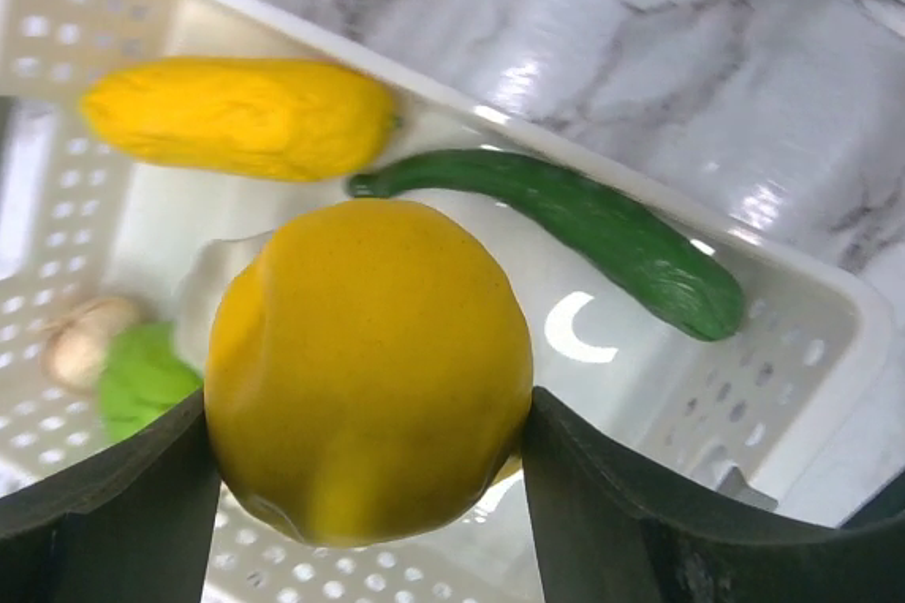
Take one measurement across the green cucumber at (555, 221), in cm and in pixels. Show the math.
True span: about 13.8 cm
Opposite edges: (402, 158), (744, 299)
Span in the image = sqrt((744 - 402)^2 + (299 - 158)^2) = 370 px
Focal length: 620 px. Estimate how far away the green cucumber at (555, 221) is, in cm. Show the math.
Distance from the camera = focal length * true span / span in the image = 620 * 13.8 / 370 = 23.1 cm
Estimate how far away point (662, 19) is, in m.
0.226
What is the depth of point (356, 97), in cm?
22.5
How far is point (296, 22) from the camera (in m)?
0.176
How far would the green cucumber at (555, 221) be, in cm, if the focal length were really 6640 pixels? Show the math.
Distance from the camera = focal length * true span / span in the image = 6640 * 13.8 / 370 = 247.7 cm
